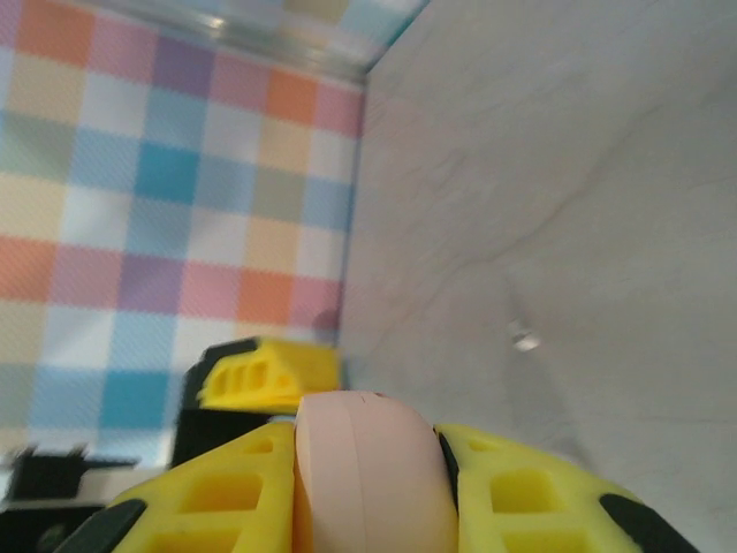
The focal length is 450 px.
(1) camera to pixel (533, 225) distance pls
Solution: 353 mm
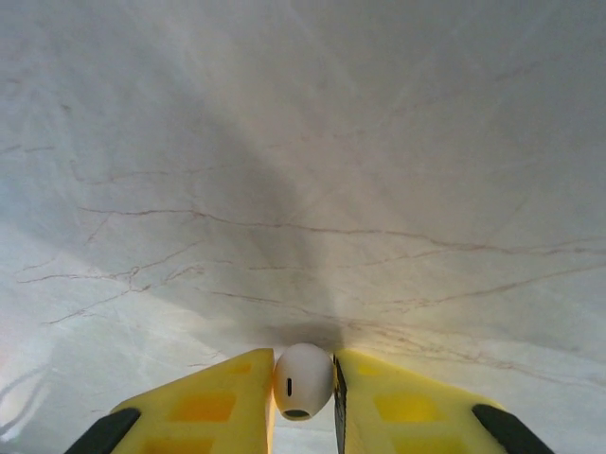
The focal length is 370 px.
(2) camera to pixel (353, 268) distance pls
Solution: 71 mm
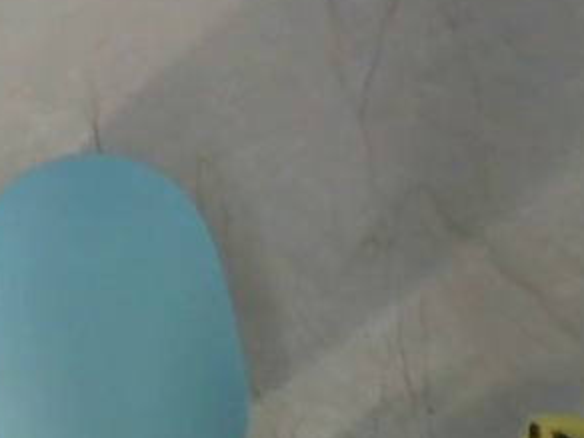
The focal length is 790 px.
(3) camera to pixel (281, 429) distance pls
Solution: 148 mm
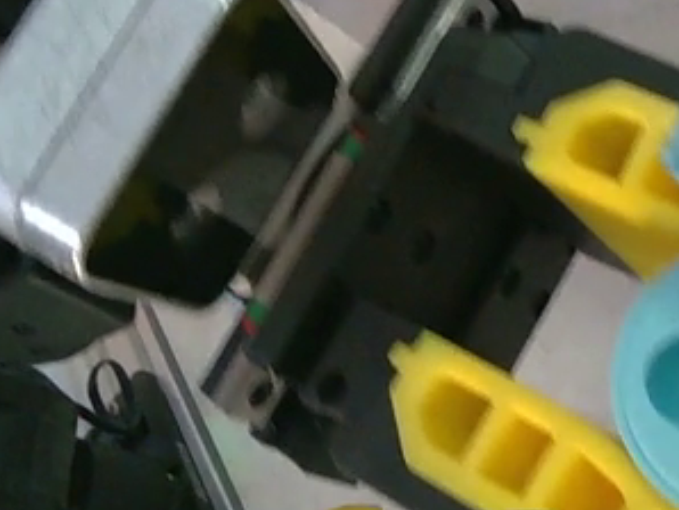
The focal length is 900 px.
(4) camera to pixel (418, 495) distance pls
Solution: 135 mm
